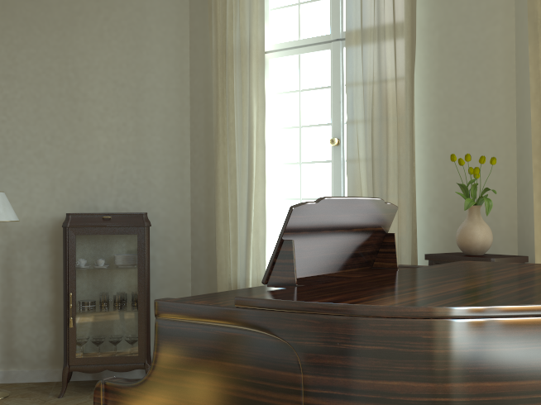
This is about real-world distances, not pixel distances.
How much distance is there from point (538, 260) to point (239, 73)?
2.68 m

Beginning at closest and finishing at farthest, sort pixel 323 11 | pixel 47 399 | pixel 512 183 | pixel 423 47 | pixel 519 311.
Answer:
pixel 519 311 → pixel 512 183 → pixel 423 47 → pixel 47 399 → pixel 323 11

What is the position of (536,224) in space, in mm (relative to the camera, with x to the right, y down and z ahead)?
(1426, 118, 4015)

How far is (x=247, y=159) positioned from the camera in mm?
5547

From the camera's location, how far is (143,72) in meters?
6.10

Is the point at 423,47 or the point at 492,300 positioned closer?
the point at 492,300

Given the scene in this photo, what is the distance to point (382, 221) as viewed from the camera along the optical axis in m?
2.73

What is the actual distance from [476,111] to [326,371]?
135 inches

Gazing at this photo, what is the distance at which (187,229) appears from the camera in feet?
20.2

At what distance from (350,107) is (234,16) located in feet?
4.27

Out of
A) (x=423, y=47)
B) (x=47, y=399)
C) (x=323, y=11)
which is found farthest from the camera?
(x=323, y=11)

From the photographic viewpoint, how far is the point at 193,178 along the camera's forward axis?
6142 mm

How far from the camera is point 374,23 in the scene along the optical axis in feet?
16.3

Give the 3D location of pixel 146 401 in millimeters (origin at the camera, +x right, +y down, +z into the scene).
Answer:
(-340, 543, 1987)

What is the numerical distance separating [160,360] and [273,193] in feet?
13.6

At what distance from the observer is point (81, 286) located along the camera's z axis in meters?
5.46

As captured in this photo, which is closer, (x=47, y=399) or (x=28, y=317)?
(x=47, y=399)

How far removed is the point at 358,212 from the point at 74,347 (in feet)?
11.7

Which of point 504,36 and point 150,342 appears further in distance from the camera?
point 150,342

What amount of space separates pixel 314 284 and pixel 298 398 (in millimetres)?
447

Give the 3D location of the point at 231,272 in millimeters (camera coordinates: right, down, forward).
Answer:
(-307, 544, 5700)

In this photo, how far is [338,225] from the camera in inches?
97.4

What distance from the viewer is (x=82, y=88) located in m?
6.02
